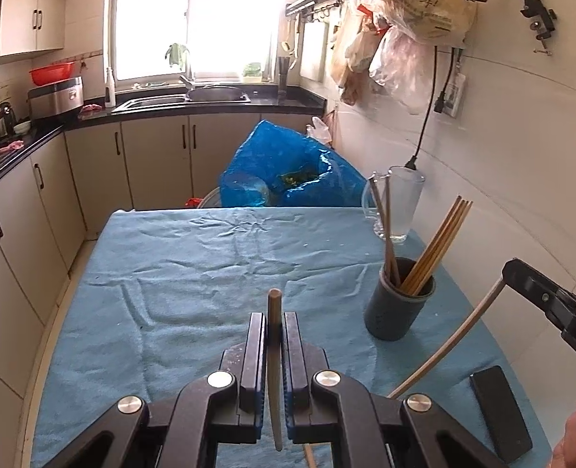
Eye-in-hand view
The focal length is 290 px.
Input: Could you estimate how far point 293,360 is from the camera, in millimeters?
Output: 85 mm.
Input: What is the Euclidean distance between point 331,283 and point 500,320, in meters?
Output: 0.409 m.
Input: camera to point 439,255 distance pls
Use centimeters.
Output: 36.7 cm.
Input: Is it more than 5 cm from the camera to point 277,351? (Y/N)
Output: Y.
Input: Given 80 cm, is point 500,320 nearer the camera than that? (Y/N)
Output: Y.
